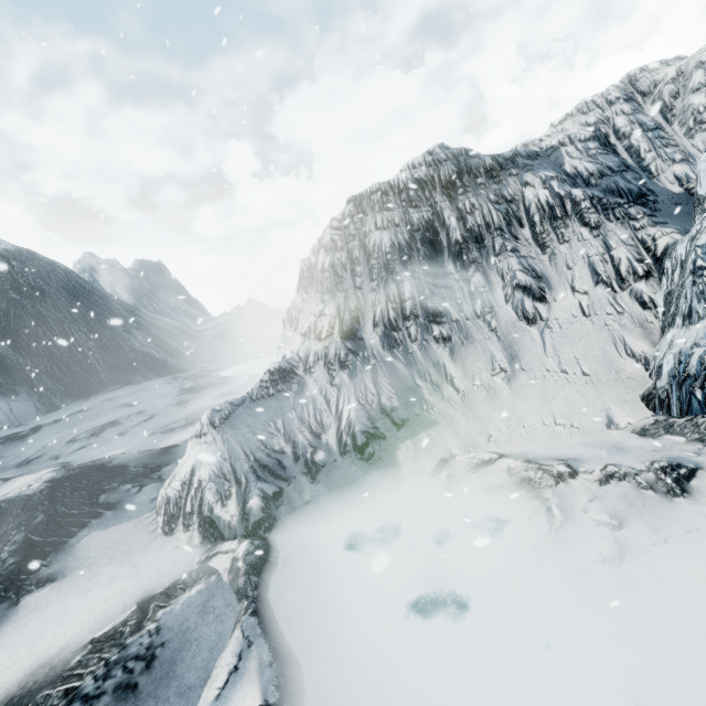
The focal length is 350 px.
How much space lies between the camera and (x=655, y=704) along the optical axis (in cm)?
203

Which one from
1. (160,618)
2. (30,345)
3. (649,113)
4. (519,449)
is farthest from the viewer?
(30,345)

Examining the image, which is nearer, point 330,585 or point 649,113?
point 330,585

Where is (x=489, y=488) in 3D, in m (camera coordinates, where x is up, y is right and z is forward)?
(-1.55, 1.56, 4.04)

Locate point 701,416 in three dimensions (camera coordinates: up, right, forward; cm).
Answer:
(-64, 352, 357)

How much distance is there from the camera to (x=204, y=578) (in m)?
3.70

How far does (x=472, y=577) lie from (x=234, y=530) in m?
2.72

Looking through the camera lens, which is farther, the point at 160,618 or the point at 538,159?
the point at 538,159

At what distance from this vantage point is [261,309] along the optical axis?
3456cm

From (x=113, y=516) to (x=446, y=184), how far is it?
8946mm

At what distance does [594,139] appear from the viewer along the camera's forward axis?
838 cm

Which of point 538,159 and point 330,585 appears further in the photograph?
point 538,159

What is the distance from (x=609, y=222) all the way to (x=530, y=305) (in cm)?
228

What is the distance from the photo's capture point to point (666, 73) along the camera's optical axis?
28.7 feet

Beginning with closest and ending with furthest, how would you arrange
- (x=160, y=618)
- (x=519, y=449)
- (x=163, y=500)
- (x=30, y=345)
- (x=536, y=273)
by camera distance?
(x=160, y=618) → (x=519, y=449) → (x=163, y=500) → (x=536, y=273) → (x=30, y=345)

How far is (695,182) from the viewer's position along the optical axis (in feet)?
23.0

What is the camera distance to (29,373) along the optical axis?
18.7m

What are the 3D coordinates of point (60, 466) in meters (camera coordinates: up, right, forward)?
(-2.75, -7.12, 8.58)

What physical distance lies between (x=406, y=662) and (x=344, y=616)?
64 cm

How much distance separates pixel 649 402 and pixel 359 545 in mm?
3994

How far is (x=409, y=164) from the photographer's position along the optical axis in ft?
28.3

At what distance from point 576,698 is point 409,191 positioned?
828 centimetres

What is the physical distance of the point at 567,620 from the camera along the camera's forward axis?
2.59m
